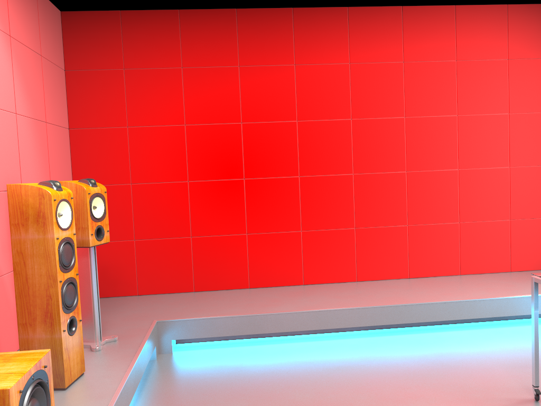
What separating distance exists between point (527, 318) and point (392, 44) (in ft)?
8.62

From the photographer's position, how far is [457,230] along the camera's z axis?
174 inches

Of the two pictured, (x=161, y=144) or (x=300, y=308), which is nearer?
(x=300, y=308)

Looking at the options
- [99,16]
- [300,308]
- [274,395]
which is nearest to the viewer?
[274,395]

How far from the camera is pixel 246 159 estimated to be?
4.21m

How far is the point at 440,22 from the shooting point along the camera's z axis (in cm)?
428

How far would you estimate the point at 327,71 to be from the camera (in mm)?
4220

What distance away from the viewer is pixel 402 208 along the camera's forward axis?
4352 millimetres

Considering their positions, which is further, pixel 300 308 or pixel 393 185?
pixel 393 185

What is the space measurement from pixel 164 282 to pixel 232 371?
4.57 ft

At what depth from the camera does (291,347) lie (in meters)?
3.47

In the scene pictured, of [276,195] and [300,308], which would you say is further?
[276,195]

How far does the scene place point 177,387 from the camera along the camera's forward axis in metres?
2.89

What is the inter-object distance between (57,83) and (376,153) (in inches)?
111

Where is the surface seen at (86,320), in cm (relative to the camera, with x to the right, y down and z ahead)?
(-116, 74, 296)

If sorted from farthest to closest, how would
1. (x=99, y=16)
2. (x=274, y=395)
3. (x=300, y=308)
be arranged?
(x=99, y=16) → (x=300, y=308) → (x=274, y=395)

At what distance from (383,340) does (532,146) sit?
2426mm

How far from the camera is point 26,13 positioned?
3.31 metres

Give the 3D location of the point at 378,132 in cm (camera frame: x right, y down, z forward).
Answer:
(99, -64, 429)

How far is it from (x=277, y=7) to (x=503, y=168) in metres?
2.57

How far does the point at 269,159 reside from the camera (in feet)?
13.9

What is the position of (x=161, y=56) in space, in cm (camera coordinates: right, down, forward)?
(-95, -128, 409)

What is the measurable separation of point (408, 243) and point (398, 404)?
2.04m
